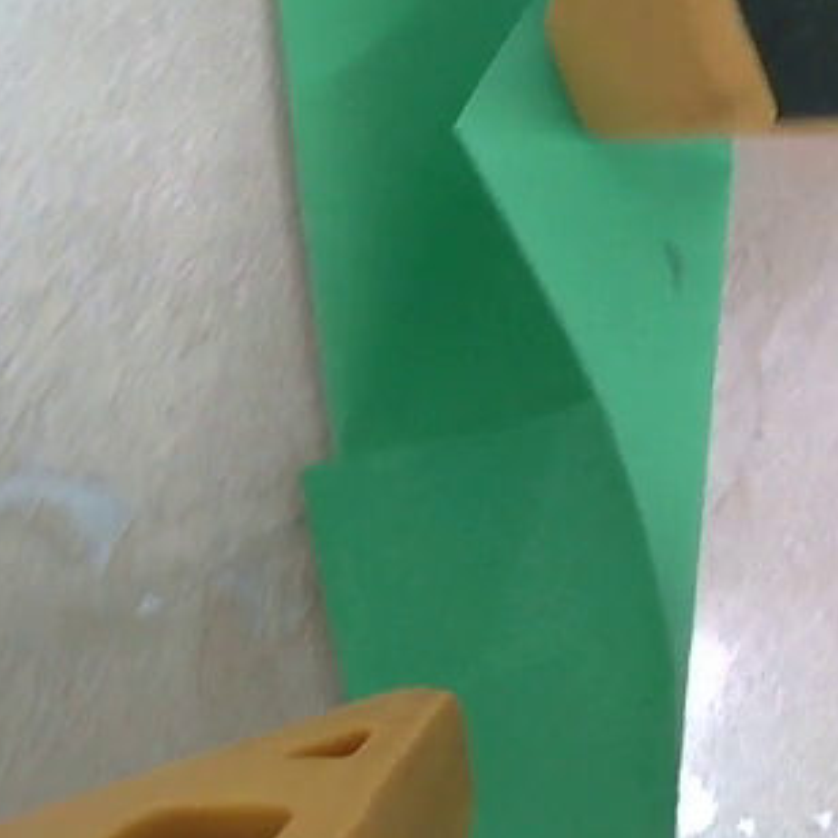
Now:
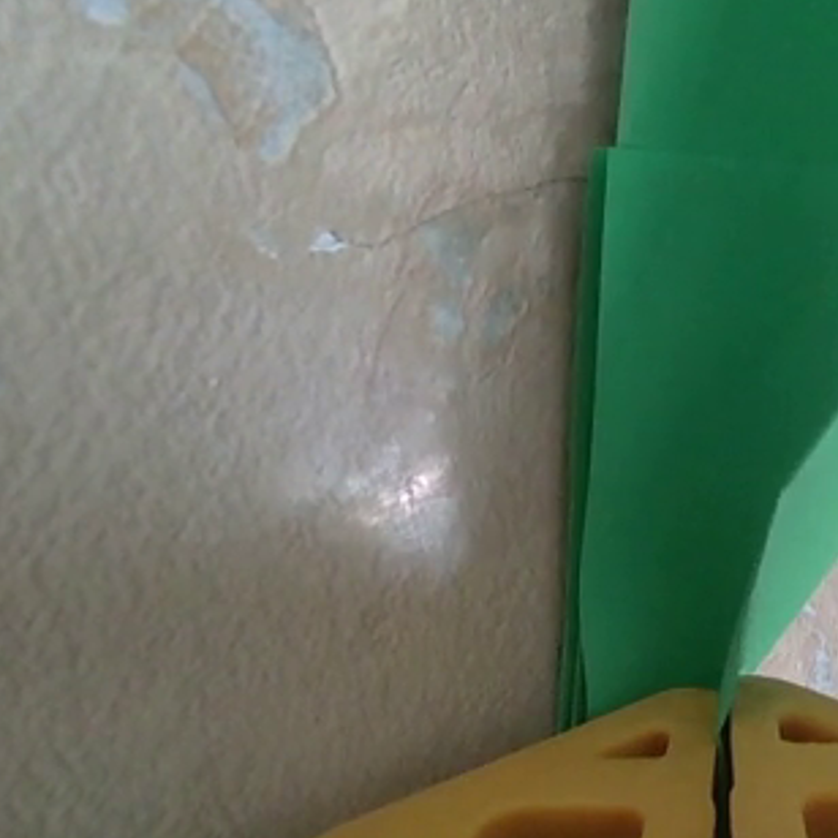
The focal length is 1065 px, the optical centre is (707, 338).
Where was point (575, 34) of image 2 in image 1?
[306, 417]
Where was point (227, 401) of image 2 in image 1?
[101, 719]
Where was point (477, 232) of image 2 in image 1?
[260, 566]
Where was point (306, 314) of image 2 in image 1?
[144, 653]
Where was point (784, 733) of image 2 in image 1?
on the gripper
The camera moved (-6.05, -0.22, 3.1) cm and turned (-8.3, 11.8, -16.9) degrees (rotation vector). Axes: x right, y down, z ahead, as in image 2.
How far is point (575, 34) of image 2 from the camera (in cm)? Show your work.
Match in image 1: (306, 417)
Lens distortion: small
With the camera's turn undone = (306, 417) rotated by (8.3, -11.8, 16.9) degrees = (46, 95)
Shift in x = 46 - 575 = -529 px
Pixels from centre = 46 - 707 = -661 px
Depth = (focal length × move right - pixels from centre × move ahead) / shift = (1065 × (-6.05) - (-661) × 3.1) / (-529) = (-6443.25 - (-2049.1)) / (-529) = -4394.15 / (-529) = 8.3 cm
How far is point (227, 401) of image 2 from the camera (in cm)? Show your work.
Match in image 1: (101, 719)
Lens distortion: small
With the camera's turn undone = (101, 719) rotated by (8.3, -11.8, 16.9) degrees = (-284, 353)
Shift in x = -284 - 227 = -511 px
Pixels from centre = -284 - 707 = -991 px
Depth = (focal length × move right - pixels from centre × move ahead) / shift = (1065 × (-6.05) - (-991) × 3.1) / (-511) = (-6443.25 - (-3072.1)) / (-511) = -3371.15 / (-511) = 6.6 cm
